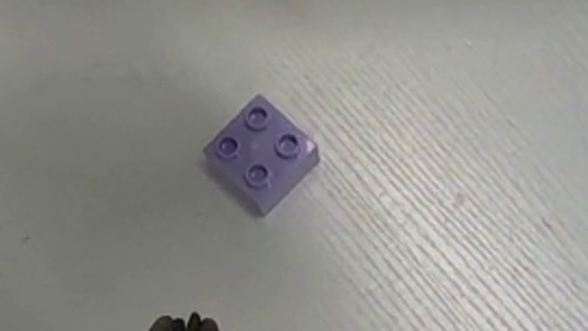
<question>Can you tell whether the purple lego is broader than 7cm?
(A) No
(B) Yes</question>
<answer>A</answer>
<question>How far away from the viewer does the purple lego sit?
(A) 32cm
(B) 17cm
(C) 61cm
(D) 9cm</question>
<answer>A</answer>
